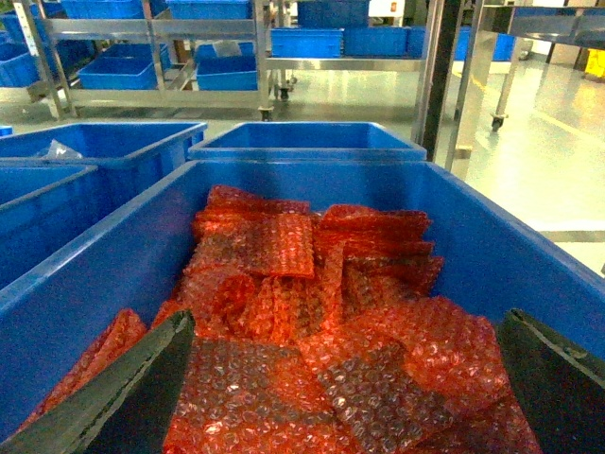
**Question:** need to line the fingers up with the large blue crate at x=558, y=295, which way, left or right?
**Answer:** Right

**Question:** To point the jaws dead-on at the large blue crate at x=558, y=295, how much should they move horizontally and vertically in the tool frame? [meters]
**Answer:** 0.151 m right, then 0.087 m down

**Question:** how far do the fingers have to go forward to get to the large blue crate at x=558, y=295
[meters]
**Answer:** Around 0.119 m

